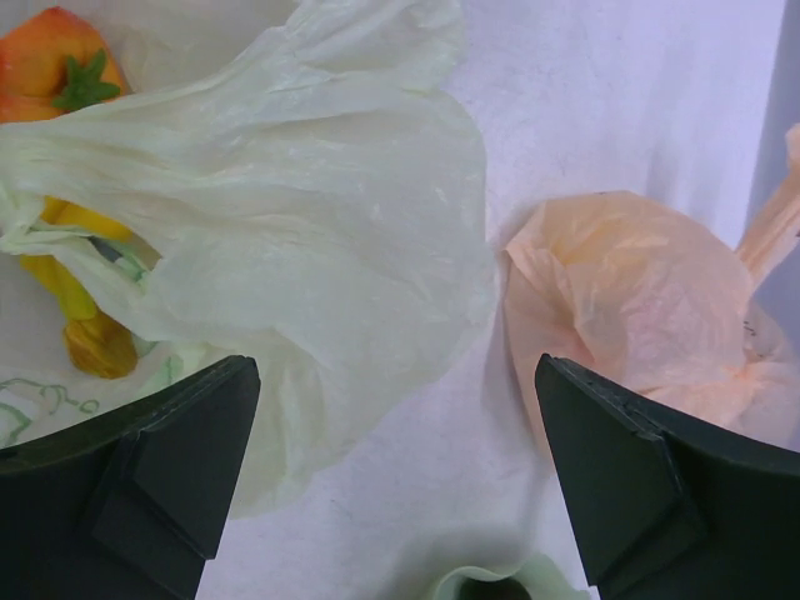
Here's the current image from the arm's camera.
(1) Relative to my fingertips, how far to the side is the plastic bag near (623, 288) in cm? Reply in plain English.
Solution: Lining my fingers up with the plastic bag near (623, 288) takes a sideways move of 14.7 cm right.
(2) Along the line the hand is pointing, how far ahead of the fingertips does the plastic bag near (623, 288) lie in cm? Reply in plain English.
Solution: The approach-axis offset between the TCP and the plastic bag near (623, 288) is 12.5 cm.
